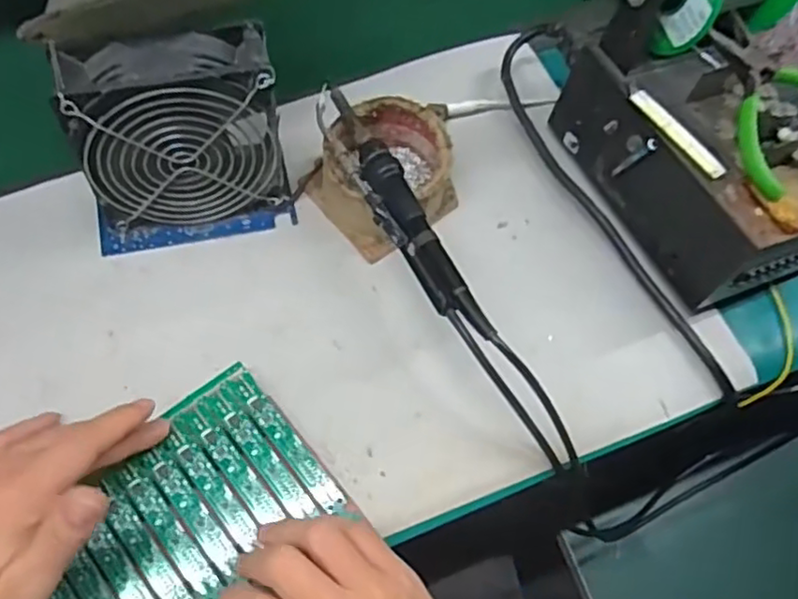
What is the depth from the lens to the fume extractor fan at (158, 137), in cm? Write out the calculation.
Edges: (55, 110), (276, 78)
Actual span across the view ≈ 13.8 cm
Apparent span = √((276 − 55)² + (110 − 78)²) = 223 px
Focal length ≈ 640 px
Distance from the camera = focal length × actual span ÷ apparent span = 640 × 13.8 ÷ 223 = 39.6 cm
